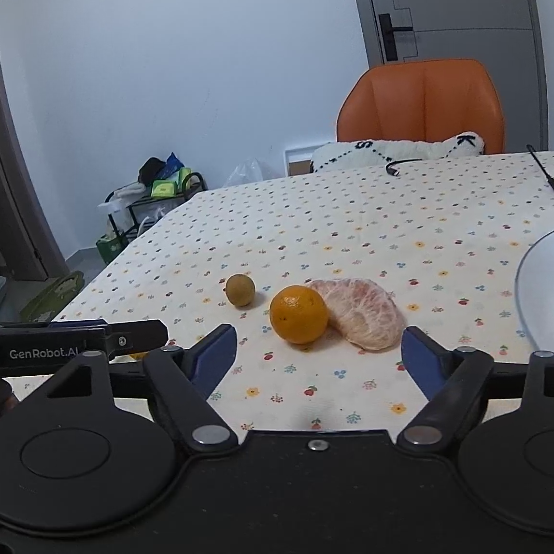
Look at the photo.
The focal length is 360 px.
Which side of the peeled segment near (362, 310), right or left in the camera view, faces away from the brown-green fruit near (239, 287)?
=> right
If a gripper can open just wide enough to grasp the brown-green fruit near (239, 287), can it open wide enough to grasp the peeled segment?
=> no
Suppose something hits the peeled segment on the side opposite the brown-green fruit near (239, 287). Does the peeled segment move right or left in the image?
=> left
